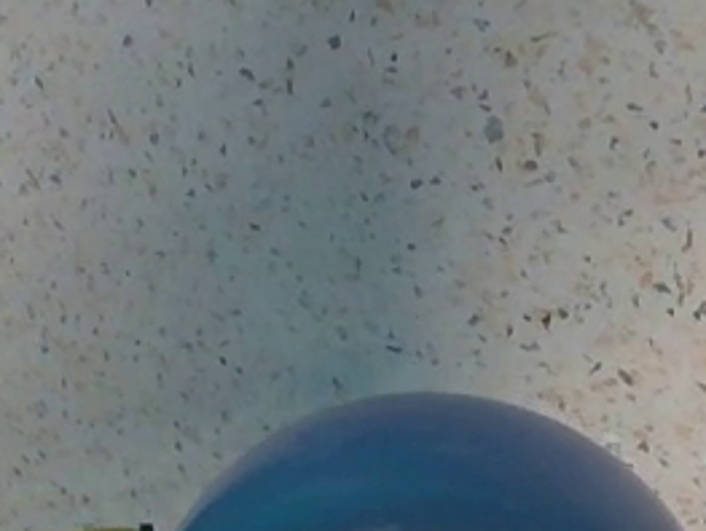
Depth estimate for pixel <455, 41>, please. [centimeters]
19.8 centimeters.
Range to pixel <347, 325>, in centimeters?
24.0 centimeters.
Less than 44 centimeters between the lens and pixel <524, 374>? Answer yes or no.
Yes.
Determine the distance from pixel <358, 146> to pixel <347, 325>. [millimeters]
43 millimeters.
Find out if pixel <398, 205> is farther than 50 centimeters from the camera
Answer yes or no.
No.
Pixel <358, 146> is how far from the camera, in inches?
8.7 inches.
